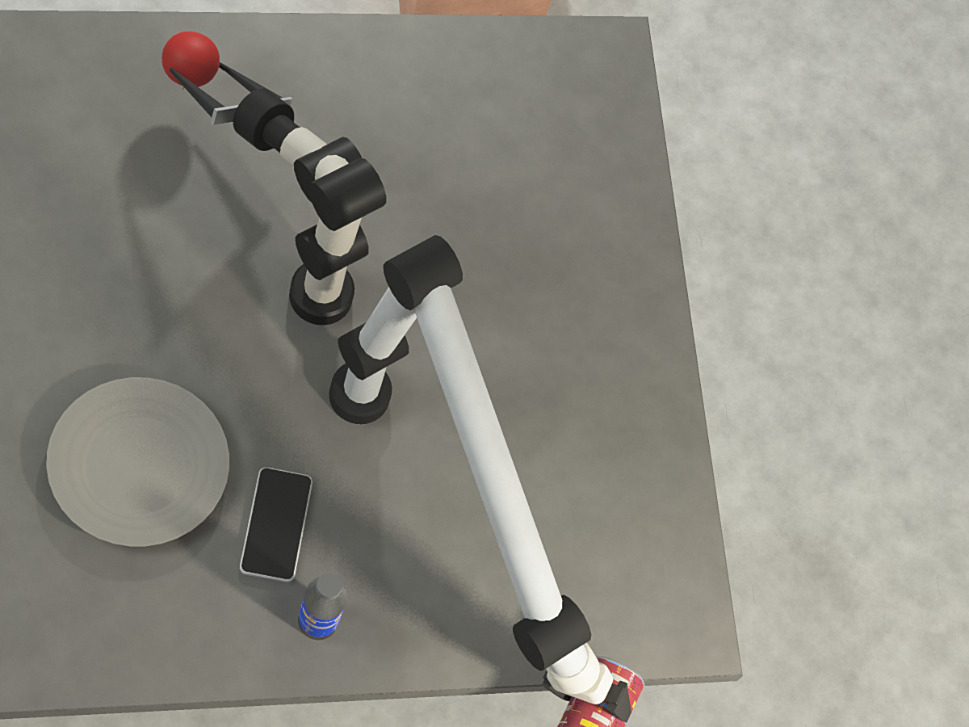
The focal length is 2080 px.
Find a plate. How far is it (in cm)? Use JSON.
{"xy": [137, 461], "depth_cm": 265.8}
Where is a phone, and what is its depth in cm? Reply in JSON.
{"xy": [276, 524], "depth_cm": 265.1}
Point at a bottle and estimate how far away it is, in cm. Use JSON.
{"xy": [322, 607], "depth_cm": 250.2}
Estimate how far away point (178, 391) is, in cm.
268.9
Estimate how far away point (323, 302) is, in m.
2.753
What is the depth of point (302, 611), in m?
2.558
